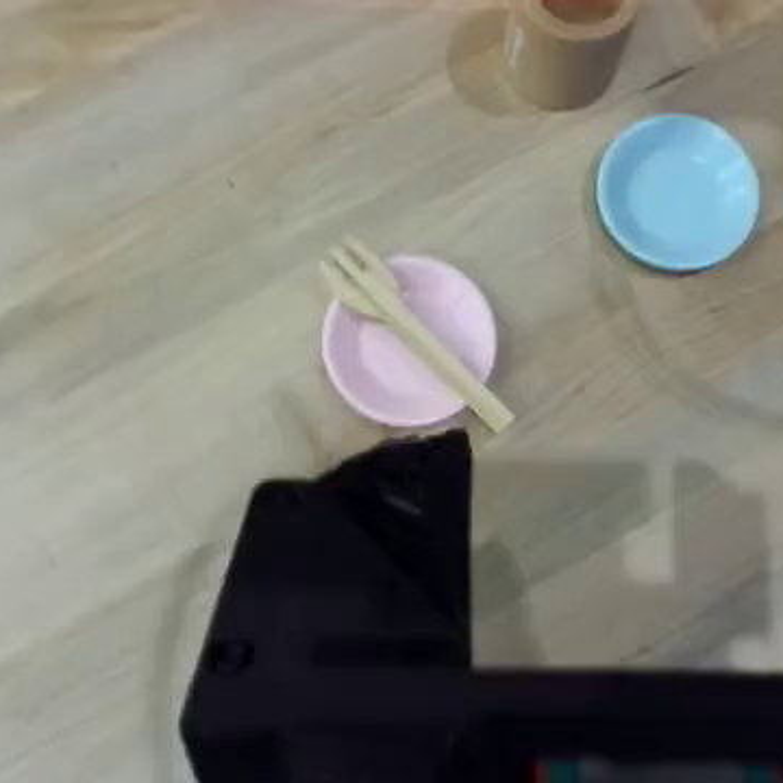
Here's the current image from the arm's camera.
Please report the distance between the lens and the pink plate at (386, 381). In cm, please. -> 36.3cm
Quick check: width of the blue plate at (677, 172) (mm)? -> 79mm
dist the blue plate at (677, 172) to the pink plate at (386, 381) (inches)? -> 6.9in
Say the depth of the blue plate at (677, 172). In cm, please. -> 38.9cm
